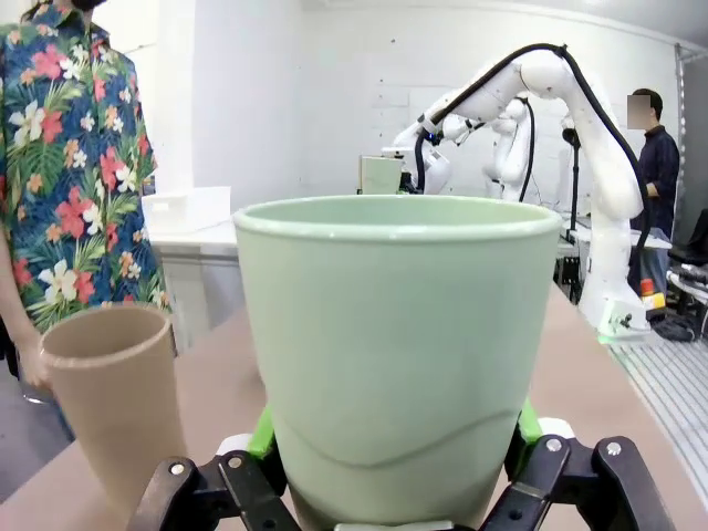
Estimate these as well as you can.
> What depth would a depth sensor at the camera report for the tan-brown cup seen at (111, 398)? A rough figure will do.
Around 18 cm
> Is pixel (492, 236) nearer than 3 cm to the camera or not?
No
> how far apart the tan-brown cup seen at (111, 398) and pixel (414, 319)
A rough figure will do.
Around 19 cm
